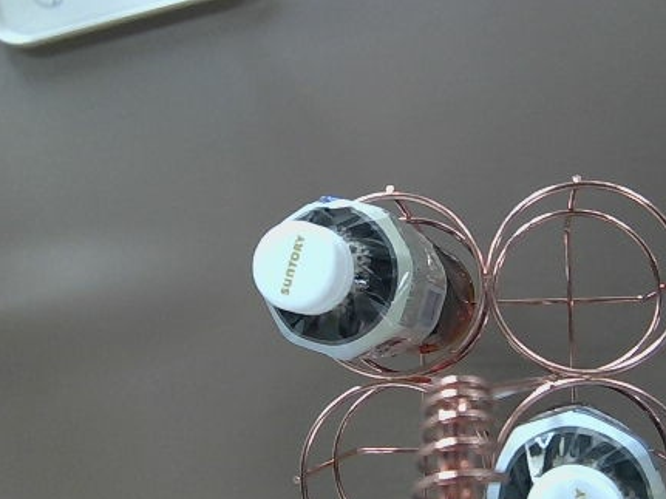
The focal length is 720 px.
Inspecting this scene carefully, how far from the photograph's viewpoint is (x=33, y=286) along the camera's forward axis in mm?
519

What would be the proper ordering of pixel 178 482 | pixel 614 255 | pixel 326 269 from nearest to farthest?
1. pixel 326 269
2. pixel 614 255
3. pixel 178 482

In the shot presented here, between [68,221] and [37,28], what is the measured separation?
0.461 ft

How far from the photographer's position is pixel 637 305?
45.4 cm

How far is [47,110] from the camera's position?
1.737 feet

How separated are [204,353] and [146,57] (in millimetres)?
211

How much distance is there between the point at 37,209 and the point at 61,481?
0.189 m

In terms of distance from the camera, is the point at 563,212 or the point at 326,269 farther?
the point at 563,212

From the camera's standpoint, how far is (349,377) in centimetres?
47.9

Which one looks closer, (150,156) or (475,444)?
(475,444)

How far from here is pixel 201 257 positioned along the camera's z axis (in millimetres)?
502

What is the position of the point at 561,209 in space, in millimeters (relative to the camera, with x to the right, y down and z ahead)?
(151, -27, 467)

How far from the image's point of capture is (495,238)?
18.46 inches

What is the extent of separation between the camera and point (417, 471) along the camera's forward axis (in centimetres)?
46.5

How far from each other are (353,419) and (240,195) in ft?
0.560

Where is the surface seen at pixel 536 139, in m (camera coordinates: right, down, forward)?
(0.136, -0.073, 0.473)

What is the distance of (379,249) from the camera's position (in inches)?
11.08

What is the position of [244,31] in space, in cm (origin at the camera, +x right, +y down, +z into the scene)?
(-6.0, -15.1, 51.2)

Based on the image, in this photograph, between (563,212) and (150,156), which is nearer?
(563,212)

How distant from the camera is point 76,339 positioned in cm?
51.1

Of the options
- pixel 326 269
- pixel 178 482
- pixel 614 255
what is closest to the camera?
pixel 326 269

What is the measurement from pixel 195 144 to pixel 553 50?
253mm

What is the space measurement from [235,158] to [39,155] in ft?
0.461
